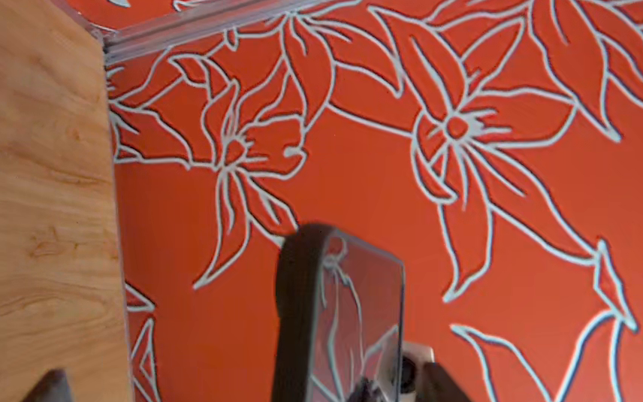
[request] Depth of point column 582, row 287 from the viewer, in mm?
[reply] 665 mm
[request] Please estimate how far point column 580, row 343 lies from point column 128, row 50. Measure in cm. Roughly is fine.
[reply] 68 cm
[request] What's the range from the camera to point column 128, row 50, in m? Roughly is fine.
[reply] 0.73 m
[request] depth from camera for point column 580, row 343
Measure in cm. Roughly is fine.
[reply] 66 cm
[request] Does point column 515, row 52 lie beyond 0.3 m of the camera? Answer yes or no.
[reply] yes
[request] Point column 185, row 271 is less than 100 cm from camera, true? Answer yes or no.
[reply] yes
